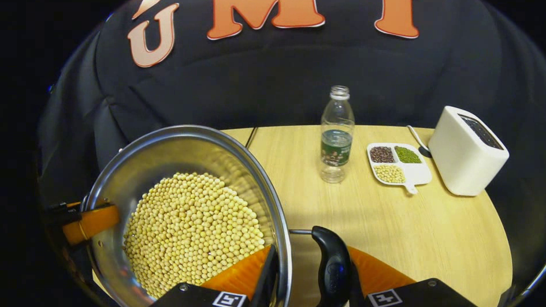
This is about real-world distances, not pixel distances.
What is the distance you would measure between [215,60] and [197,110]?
0.177m

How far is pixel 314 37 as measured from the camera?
36.0 cm

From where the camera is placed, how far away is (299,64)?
16.75 inches

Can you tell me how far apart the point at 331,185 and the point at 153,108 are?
602 millimetres

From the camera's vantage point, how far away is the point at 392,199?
0.199 m

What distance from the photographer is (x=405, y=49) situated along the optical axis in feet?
1.055

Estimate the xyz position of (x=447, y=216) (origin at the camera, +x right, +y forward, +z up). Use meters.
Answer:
(0.232, 0.150, -0.094)

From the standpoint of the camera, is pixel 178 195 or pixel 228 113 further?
pixel 228 113

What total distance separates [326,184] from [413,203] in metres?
0.129

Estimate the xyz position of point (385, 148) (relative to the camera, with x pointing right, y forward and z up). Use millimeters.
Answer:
(191, 274, 13)

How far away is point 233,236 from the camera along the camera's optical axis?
0.156m

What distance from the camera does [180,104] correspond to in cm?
51.4

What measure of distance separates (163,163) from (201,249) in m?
0.119

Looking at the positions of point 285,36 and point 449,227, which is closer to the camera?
point 449,227

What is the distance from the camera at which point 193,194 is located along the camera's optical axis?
19.0 centimetres

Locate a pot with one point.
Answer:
[188,216]

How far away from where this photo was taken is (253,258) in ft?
0.353
